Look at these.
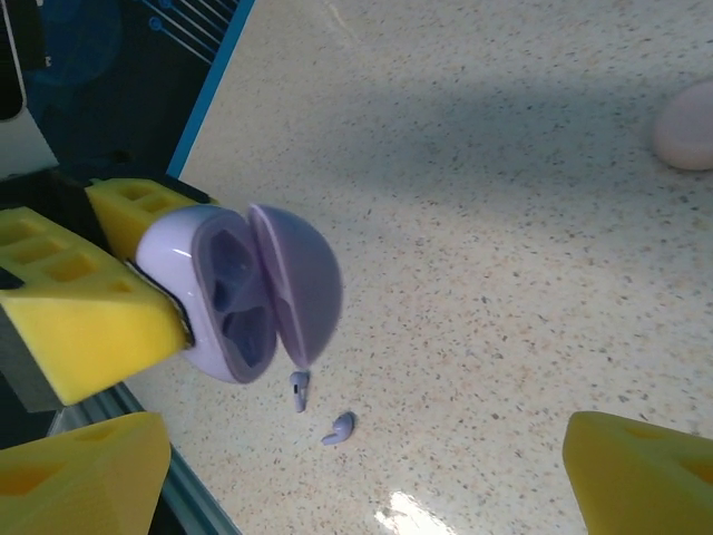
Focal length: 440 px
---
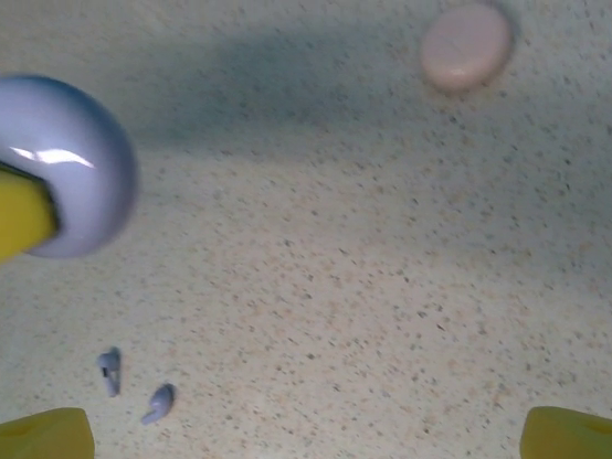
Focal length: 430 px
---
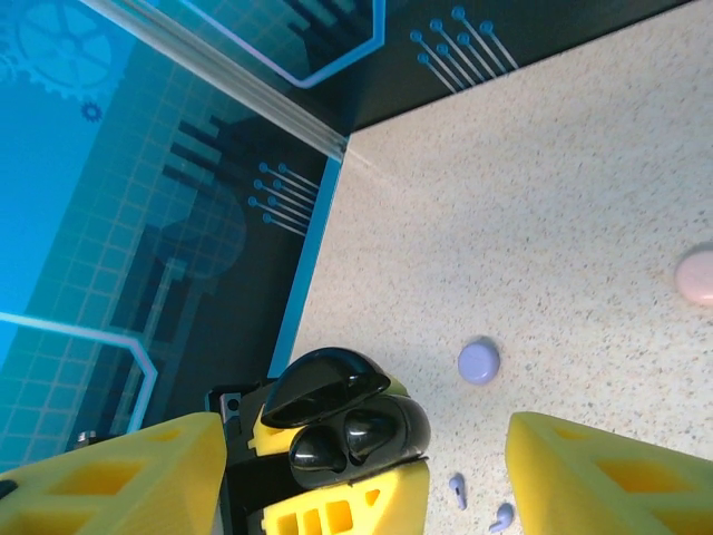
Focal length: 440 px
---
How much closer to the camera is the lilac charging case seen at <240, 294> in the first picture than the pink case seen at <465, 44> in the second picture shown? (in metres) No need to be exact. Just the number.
0.13
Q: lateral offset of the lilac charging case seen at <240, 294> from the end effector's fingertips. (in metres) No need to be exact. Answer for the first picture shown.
left: 0.03
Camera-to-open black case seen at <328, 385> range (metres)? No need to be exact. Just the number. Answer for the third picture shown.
0.13
